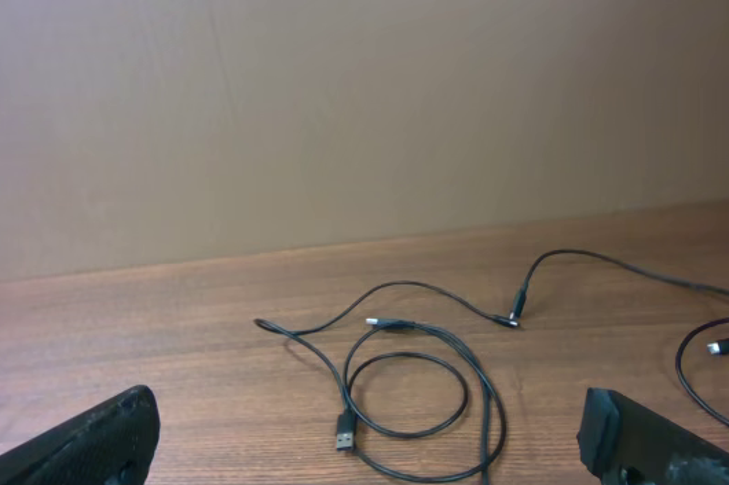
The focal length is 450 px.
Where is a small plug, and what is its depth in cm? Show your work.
Position in the image: (345, 430)
Endpoints: (346, 410), (346, 449)
Span in pixels = 449 − 410 = 39 px
Real span ≈ 2.9 cm
Depth = focal length × real span / span in pixels = 450 × 2.9 / 39 = 33.5 cm
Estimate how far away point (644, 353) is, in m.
0.35
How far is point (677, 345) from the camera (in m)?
0.36
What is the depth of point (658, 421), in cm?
7.6
